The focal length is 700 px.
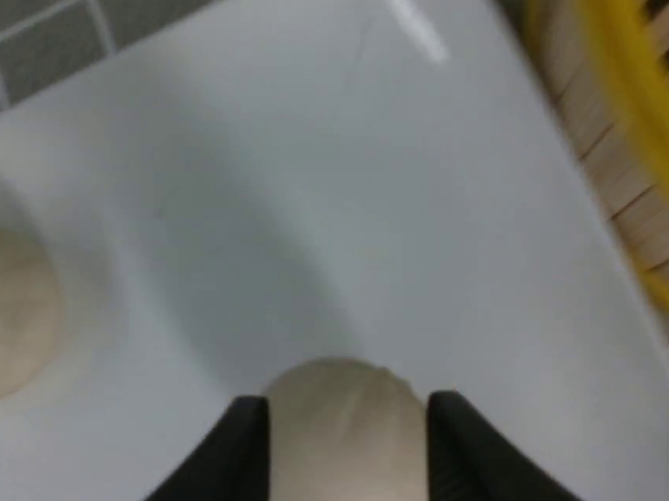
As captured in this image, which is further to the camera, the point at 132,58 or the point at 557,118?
the point at 132,58

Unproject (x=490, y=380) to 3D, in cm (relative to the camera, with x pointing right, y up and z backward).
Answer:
(4.9, -4.1, -22.3)

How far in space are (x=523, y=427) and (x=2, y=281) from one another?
16.9 cm

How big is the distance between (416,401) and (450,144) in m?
0.085

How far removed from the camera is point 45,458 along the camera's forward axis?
0.226 meters

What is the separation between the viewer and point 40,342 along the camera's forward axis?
8.70 inches

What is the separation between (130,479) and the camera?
225 millimetres

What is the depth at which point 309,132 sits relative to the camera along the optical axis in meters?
0.240

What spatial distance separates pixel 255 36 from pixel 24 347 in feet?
0.417

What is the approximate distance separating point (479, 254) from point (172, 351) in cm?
10.6

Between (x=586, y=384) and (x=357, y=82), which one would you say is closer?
(x=586, y=384)

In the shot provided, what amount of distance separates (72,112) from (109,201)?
0.120 feet

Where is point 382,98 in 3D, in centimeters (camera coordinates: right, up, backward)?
(1.6, 5.1, -23.9)

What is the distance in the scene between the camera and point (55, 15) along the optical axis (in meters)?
0.263

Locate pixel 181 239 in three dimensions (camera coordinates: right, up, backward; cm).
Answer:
(-5.2, 0.4, -24.0)

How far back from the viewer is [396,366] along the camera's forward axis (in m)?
0.229

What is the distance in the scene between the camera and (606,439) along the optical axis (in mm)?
214

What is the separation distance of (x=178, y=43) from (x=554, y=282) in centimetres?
15.0

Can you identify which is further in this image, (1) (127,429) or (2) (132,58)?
(2) (132,58)

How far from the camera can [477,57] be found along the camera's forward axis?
0.782 feet

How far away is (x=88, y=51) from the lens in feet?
0.852
